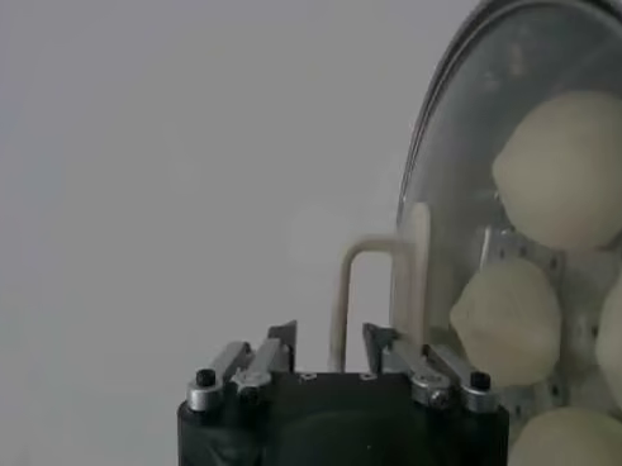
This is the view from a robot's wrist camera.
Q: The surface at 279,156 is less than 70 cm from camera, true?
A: Yes.
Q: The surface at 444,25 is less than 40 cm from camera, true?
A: No.
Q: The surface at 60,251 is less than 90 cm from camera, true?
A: Yes.
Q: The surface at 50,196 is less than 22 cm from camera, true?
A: No.
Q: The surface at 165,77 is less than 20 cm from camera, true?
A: No.
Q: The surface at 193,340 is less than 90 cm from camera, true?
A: Yes.
